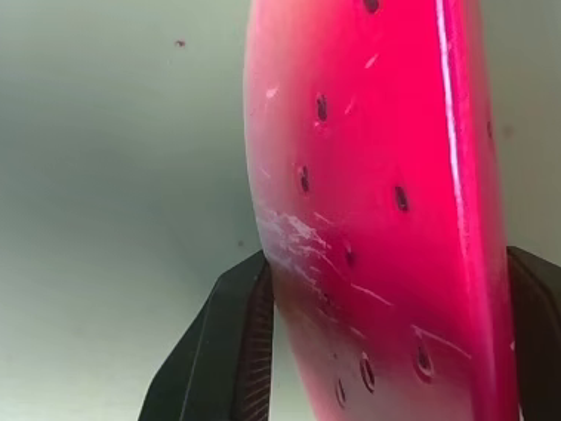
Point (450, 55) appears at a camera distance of 3 in.
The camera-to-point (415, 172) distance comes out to 3 in.
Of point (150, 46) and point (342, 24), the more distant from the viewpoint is point (150, 46).
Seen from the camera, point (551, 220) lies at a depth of 5 in.
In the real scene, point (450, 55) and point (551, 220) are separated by 3 in, point to point.
